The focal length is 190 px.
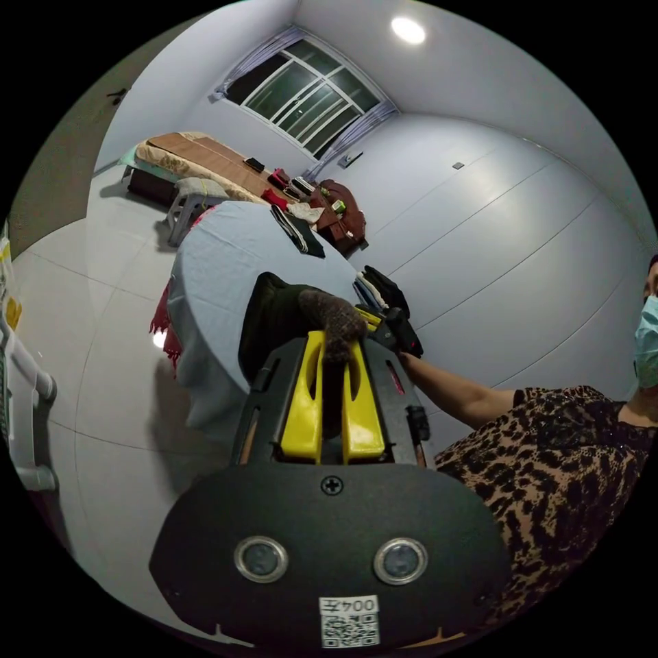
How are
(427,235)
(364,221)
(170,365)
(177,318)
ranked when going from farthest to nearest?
(364,221) > (427,235) > (170,365) > (177,318)

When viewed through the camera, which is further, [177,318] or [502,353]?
[502,353]

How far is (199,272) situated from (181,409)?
81.9 cm

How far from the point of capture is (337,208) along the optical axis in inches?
83.53

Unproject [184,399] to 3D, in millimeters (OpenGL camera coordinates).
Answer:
(-811, -350, -829)

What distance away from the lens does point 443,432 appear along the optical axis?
0.965 m

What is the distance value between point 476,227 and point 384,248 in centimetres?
82.7

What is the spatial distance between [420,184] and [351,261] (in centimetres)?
111.7

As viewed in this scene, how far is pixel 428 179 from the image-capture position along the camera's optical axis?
4.648ft

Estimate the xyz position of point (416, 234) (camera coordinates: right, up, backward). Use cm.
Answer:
(69.8, 85.9, -143.0)

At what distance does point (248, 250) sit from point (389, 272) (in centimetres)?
123.8

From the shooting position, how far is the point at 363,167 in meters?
2.202

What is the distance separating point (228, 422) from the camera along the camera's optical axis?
42.8 centimetres

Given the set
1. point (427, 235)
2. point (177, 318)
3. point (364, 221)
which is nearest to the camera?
point (177, 318)

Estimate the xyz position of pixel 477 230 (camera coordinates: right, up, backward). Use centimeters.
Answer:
(104.8, 76.5, -106.0)

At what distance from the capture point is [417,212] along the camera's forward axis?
1456mm

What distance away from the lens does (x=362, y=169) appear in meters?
2.216

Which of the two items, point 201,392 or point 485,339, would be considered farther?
point 485,339

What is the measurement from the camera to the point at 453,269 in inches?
45.77

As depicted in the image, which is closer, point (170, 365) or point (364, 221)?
point (170, 365)

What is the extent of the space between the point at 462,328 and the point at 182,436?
170.6 centimetres

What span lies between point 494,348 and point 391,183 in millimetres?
2029

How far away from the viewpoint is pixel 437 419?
1012mm
